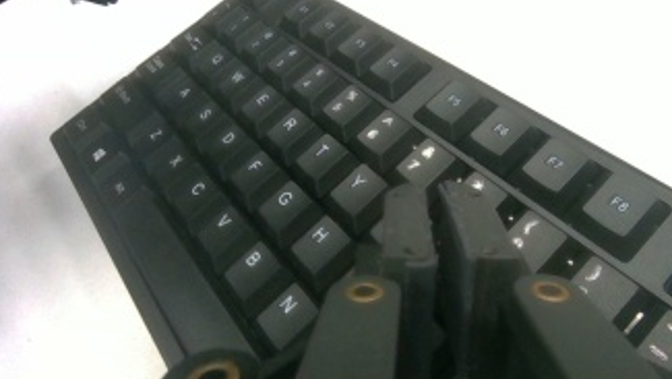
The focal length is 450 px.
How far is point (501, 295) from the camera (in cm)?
7.4
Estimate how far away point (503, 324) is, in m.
0.074
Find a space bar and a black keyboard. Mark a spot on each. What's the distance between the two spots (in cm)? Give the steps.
Space bar: pixel (201, 328), depth ≈ 12.6 cm
Black keyboard: pixel (236, 156), depth ≈ 15.5 cm
Gap in the image plane ≈ 5.0 cm
Depth gap = 15.5 − 12.6 = 2.9 cm
Total distance = √(gap in the image plane² + depth gap²) = √(5.0² + 2.9²) = 5.8 cm
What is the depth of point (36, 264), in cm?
17.6
